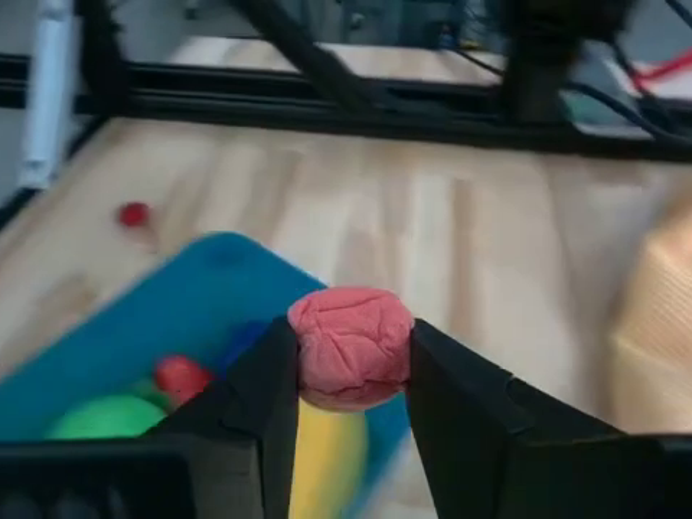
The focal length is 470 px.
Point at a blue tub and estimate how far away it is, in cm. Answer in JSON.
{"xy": [227, 286], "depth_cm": 23.5}
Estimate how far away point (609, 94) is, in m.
0.354
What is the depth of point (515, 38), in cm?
33.4
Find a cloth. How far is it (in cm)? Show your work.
Pixel: (352, 323)
Opposite edges: (350, 287), (350, 410)
Size in pixels = 410 − 287 = 123 px
True size ≈ 2.5 cm
Depth = focal length × true size / size in pixels = 470 × 2.5 / 123 = 9.6 cm
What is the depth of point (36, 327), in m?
0.264
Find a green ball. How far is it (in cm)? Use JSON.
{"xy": [114, 417], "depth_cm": 17.6}
